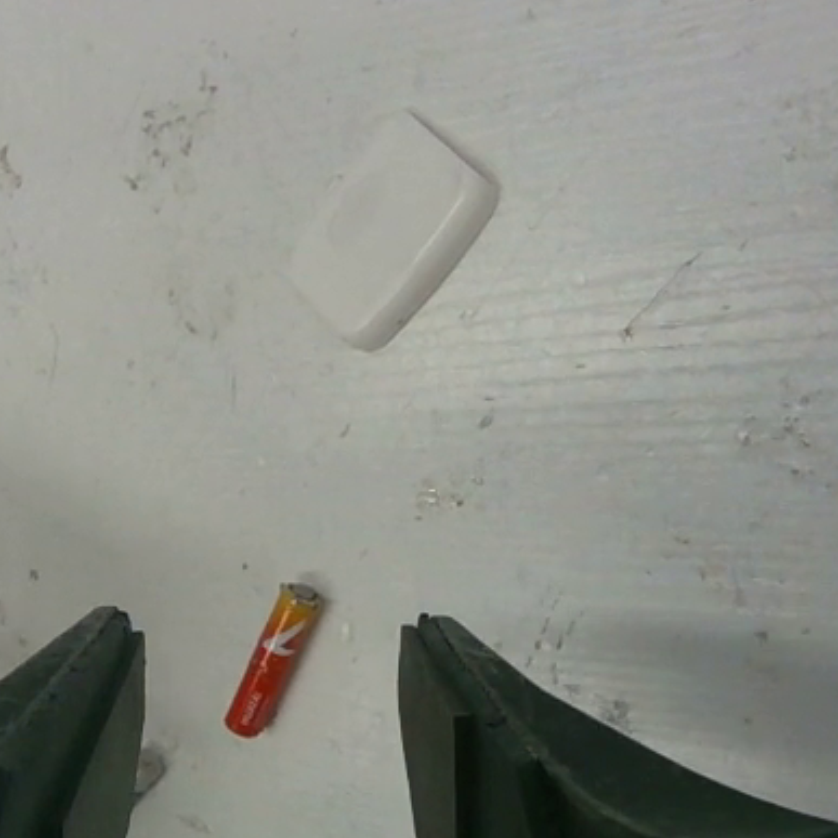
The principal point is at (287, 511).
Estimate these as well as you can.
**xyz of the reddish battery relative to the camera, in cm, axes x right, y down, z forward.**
(0.3, 2.3, 23.5)

